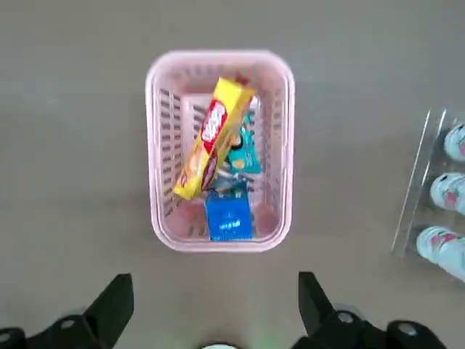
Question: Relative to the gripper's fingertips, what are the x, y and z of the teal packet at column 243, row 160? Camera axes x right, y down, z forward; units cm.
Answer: 2.6, -8.2, 34.7

